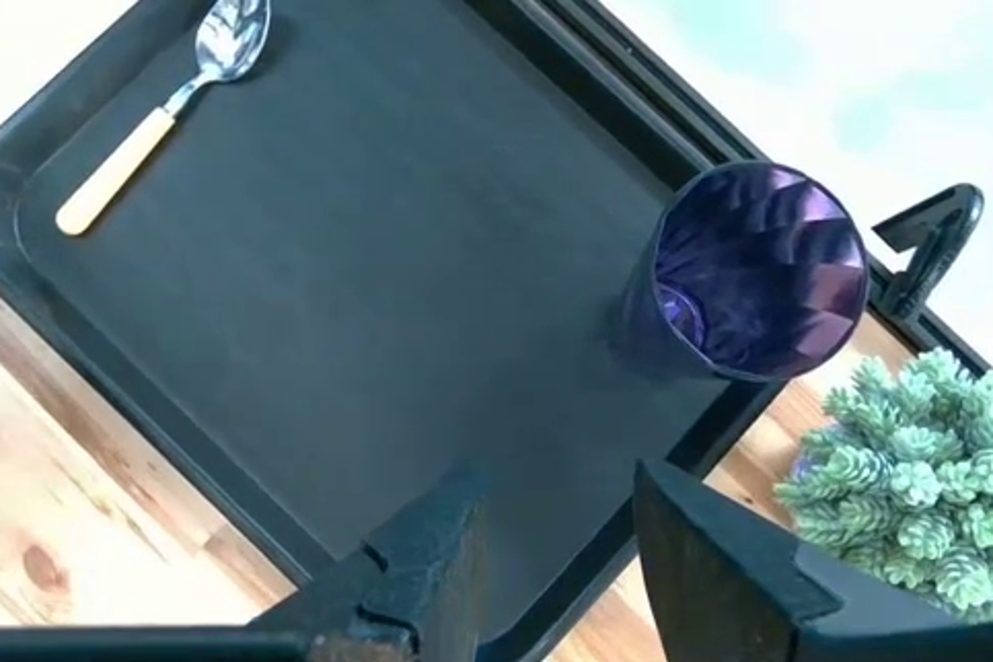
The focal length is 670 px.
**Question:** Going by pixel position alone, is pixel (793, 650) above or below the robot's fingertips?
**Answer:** In the picture, pixel (793, 650) is below the robot's fingertips.

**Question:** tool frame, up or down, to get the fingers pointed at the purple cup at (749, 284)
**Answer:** Move the gripper down.

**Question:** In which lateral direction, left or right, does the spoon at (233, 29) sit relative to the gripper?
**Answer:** Left, as far as I can tell.

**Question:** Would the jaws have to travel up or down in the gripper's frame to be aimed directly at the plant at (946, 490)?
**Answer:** Move down.

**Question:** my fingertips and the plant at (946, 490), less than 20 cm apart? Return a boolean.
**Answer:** False

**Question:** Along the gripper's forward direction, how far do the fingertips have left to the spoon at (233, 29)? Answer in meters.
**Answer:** It's 0.379 m.

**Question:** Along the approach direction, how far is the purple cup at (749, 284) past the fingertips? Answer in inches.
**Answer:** 9.9 in or so.

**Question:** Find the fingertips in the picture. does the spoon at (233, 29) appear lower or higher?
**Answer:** The spoon at (233, 29) is higher in the picture.

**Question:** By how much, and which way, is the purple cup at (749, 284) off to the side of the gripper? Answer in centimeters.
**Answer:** 11.8 cm right, approximately.

